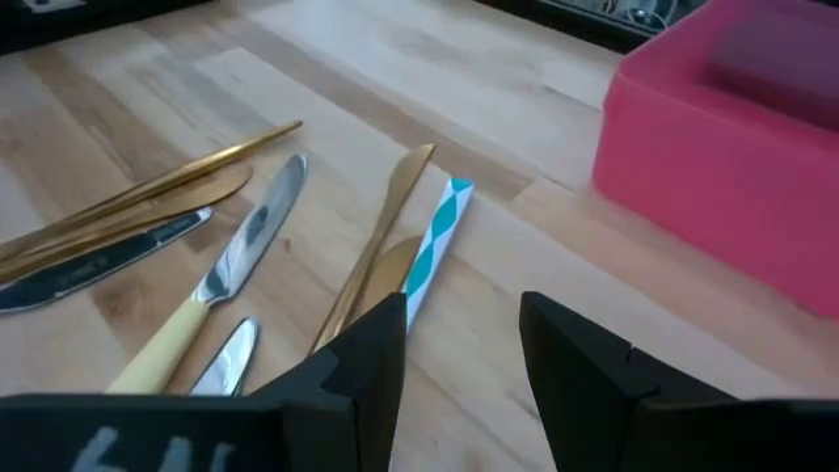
If a line-scan sensor read this frame column by column starting from the left edge, which would it capture first, the blue-and-white striped handle at pixel (433, 251) or the yellow handle at pixel (168, 344)?
the yellow handle
If a level laser beam moves downward across the image from its top, which of the blue-and-white striped handle at pixel (433, 251) or the yellow handle at pixel (168, 344) does it cross first?
the blue-and-white striped handle
The arm sets a ruler down so it separates the yellow handle at pixel (168, 344) from the blue-and-white striped handle at pixel (433, 251). Which side of the ruler is the yellow handle at pixel (168, 344) on in the image, right or left?
left
